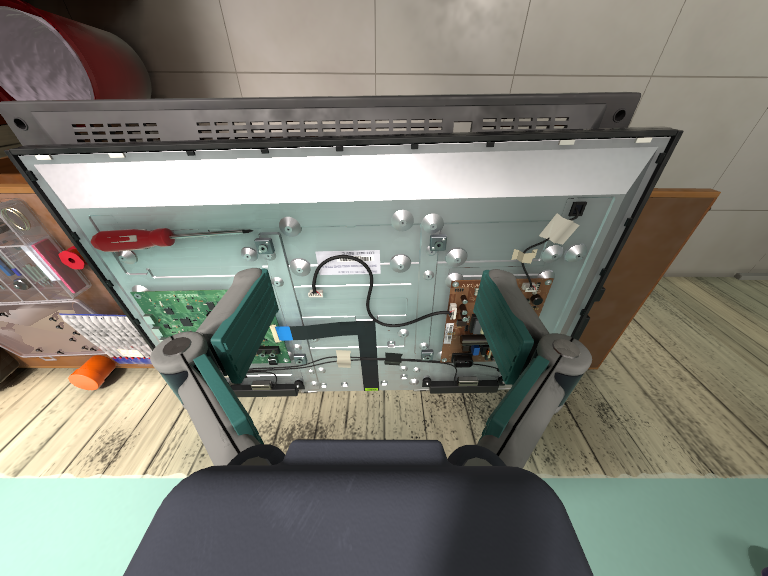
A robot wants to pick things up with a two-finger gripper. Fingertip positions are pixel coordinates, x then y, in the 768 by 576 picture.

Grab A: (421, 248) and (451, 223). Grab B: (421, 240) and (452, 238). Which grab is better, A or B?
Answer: B

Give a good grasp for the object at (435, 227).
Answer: [[417, 239], [454, 233]]

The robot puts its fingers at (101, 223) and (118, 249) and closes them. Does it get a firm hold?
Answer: No

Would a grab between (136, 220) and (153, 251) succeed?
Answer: Yes

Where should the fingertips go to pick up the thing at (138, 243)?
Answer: [[147, 208], [171, 257]]

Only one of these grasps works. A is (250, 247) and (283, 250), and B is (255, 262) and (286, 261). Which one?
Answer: A

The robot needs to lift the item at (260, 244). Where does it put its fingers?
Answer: [[250, 249], [283, 248]]

